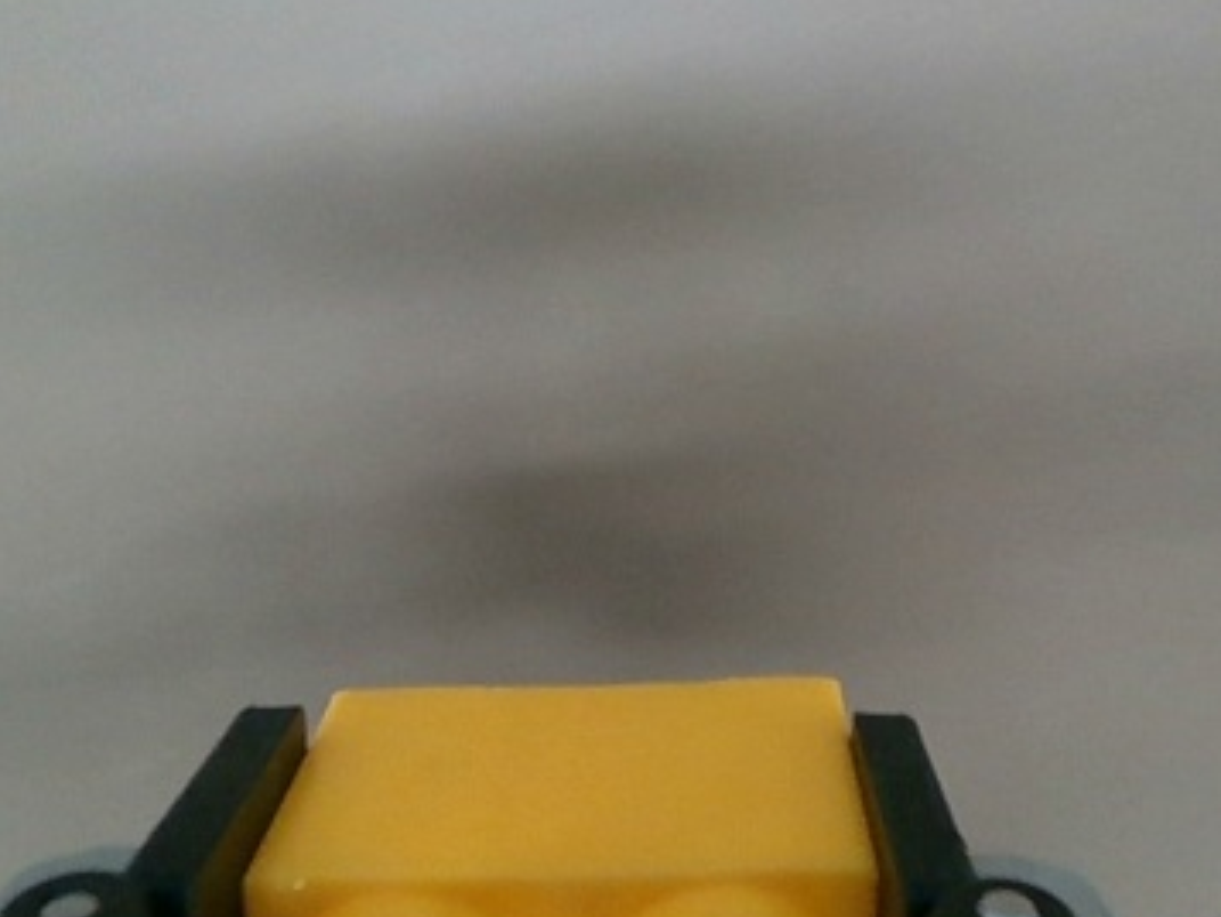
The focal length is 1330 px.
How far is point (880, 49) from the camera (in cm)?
26.4
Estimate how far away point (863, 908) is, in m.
0.122
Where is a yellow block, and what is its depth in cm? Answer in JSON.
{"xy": [617, 881], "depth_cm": 12.1}
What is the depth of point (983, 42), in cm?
26.5
